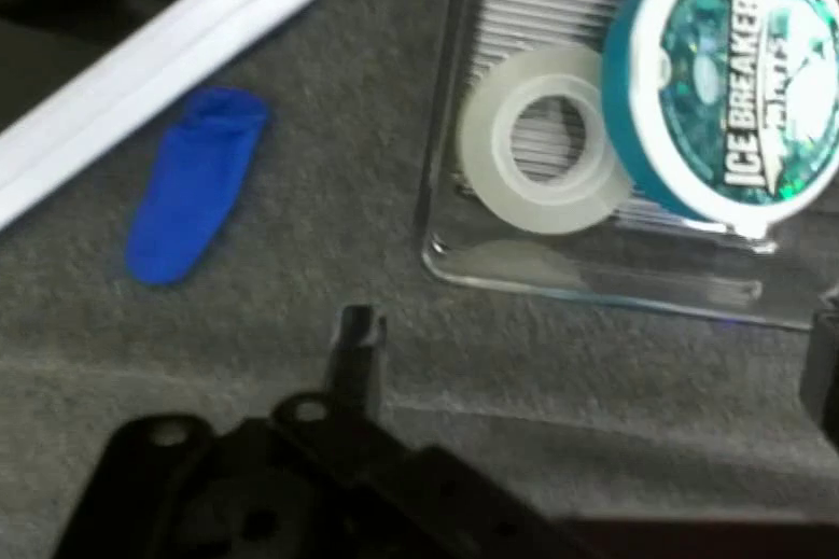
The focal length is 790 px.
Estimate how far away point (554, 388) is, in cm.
26.6
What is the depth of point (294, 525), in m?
0.12
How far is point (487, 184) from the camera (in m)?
0.24
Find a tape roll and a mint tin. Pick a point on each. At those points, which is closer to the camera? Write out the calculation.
Tape roll: pixel (554, 207), depth ≈ 24.0 cm
Mint tin: pixel (730, 61), depth ≈ 21.8 cm
Compare the depths: 21.8 < 24.0
Closer: mint tin
